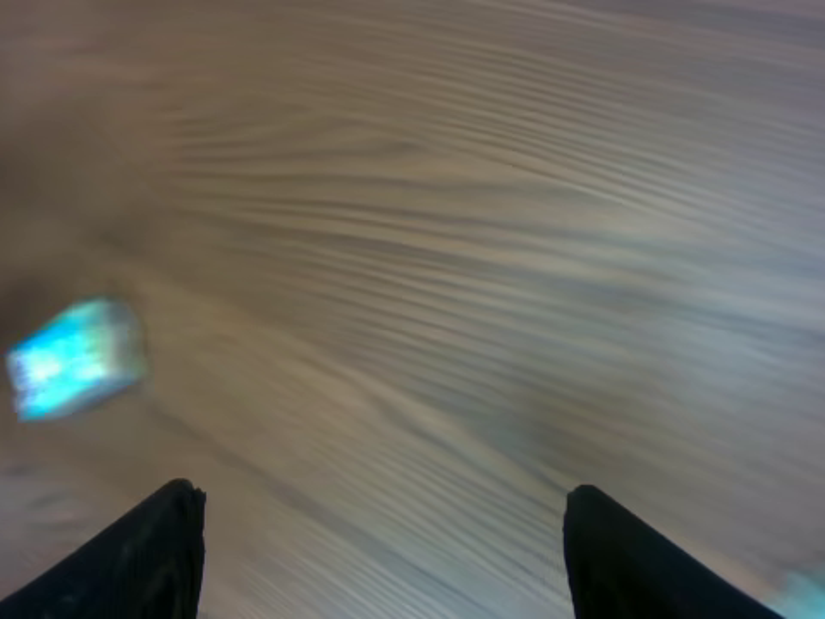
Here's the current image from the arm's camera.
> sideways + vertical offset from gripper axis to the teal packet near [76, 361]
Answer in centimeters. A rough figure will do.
19 to the left, then 9 down
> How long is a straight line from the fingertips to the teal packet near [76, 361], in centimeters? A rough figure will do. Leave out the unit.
30
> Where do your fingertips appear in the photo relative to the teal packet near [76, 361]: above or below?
below
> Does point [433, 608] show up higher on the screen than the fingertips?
no
